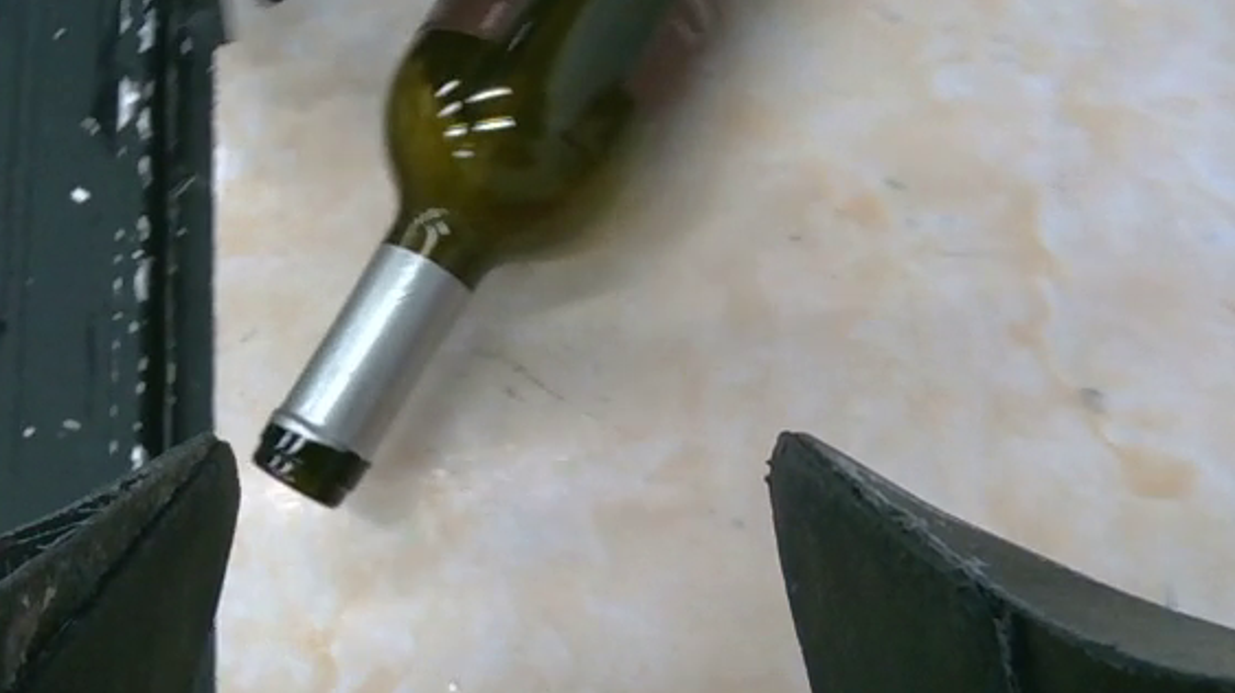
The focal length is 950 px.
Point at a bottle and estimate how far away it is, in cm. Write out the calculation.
Position in the image: (578, 12)
Endpoints: (413, 42), (615, 170)
Apparent size = √((615 - 413)² + (170 - 42)²) = 239 px
Physical size ≈ 6.5 cm
Depth = focal length · physical size / apparent size = 950 · 6.5 / 239 = 25.8 cm
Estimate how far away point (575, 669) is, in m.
0.27
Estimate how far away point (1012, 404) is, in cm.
27.9
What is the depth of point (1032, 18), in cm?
31.0
